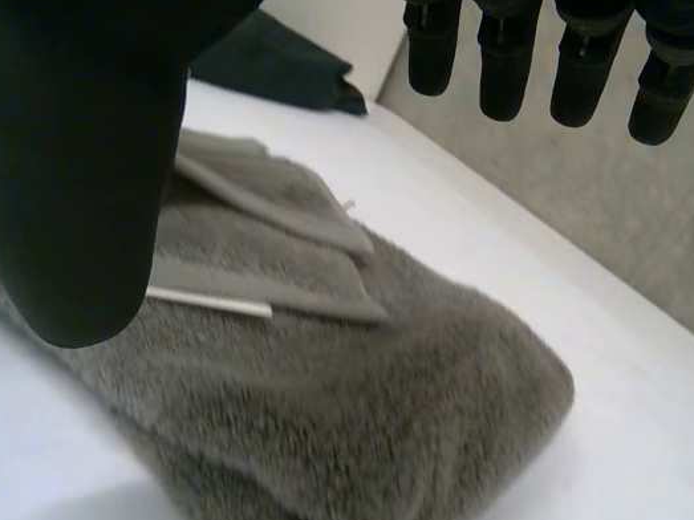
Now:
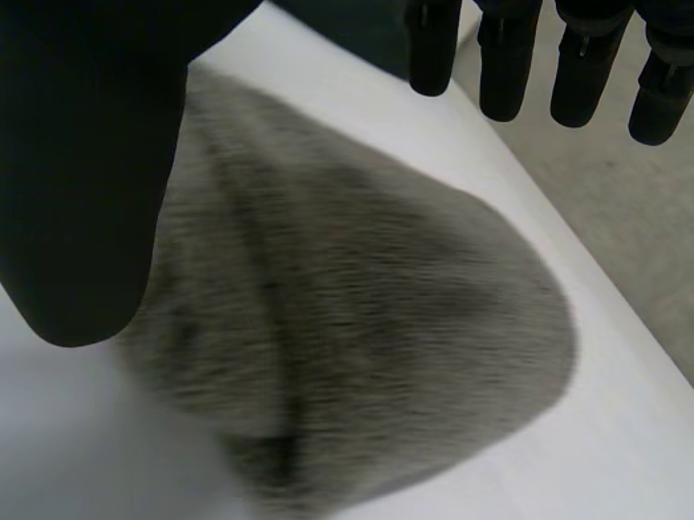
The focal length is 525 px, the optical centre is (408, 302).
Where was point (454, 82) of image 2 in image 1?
[389, 112]
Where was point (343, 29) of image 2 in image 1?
[227, 73]
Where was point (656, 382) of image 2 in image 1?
[648, 341]
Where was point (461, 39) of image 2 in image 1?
[384, 70]
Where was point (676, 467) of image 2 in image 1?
[674, 421]
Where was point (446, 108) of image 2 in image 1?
[370, 129]
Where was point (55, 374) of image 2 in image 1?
out of view
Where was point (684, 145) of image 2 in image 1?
[620, 98]
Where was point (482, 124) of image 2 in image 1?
[421, 140]
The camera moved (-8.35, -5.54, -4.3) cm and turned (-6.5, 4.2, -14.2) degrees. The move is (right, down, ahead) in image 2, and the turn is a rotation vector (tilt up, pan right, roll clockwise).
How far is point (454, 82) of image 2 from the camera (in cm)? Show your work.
In image 1: (389, 112)
Lens distortion: small
With the camera's turn undone = (389, 112) rotated by (6.5, -4.2, 14.2) degrees = (406, 38)
Disparity in x = 406 - 454 = -48 px
Pixels from centre = 406 - 408 = -2 px
Depth = (focal length * move right - pixels from centre * move ahead) / disparity = (525 * (-8.35) - (-2) * (-4.3)) / (-48) = (-4383.75 - 8.6) / (-48) = -4392.35 / (-48) = 91.5 cm
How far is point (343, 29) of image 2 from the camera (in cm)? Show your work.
In image 1: (227, 73)
Lens distortion: small
With the camera's turn undone = (227, 73) rotated by (6.5, -4.2, 14.2) degrees = (246, -56)
Disparity in x = 246 - 343 = -97 px
Pixels from centre = 246 - 408 = -162 px
Depth = (focal length * move right - pixels from centre * move ahead) / disparity = (525 * (-8.35) - (-162) * (-4.3)) / (-97) = (-4383.75 - 696.6) / (-97) = -5080.35 / (-97) = 52.4 cm
